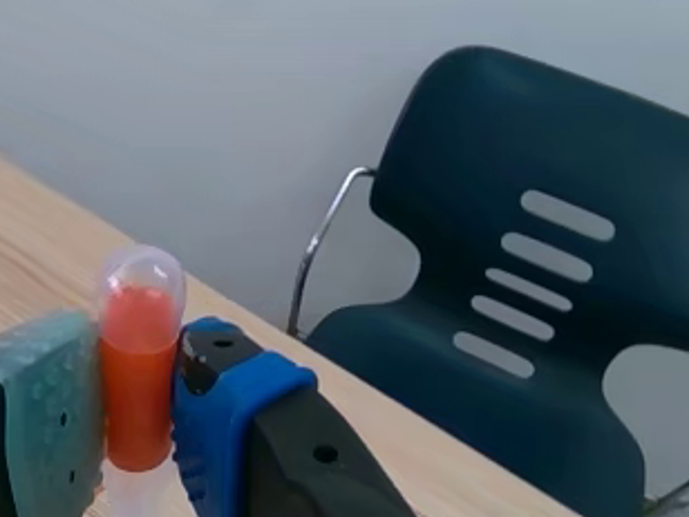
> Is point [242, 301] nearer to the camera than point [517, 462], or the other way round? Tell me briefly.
Point [517, 462], it seems.
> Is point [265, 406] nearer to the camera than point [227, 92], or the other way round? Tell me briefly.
Point [265, 406], it seems.
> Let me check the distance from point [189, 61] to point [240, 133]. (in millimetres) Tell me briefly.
Close to 112 millimetres.
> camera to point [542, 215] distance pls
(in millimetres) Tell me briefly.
Depth: 1071 millimetres.
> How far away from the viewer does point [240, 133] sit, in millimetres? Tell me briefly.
Approximately 1113 millimetres.
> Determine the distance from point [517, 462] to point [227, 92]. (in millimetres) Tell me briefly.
Best guess: 555 millimetres.
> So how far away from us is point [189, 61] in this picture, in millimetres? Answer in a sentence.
I'd estimate 1053 millimetres.
